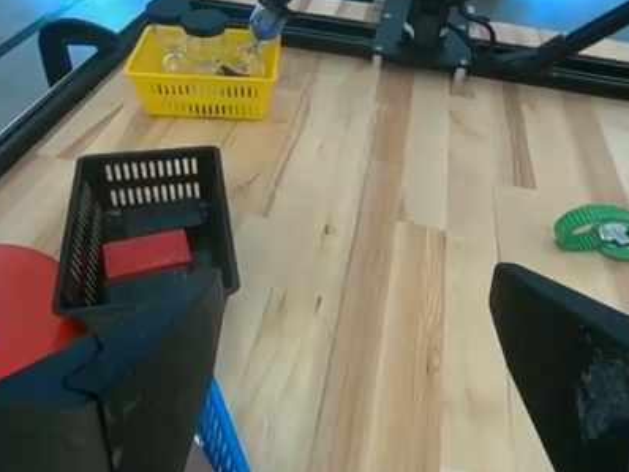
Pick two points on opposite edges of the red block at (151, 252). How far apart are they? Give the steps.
True size ≈ 6.1 cm
Edge pixels: (105, 261), (188, 246)
Size in pixels = √((188 − 105)² + (261 − 246)²) = 84 px
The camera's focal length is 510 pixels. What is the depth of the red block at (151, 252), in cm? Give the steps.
Distance = focal length × true size ÷ size in pixels = 510 × 6.1 ÷ 84 = 37.0 cm
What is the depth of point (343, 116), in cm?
57.6
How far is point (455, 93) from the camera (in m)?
0.626
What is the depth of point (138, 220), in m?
0.423
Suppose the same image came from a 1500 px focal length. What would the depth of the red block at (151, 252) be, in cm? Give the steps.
Distance = focal length × true size ÷ size in pixels = 1500 × 6.1 ÷ 84 = 108.9 cm
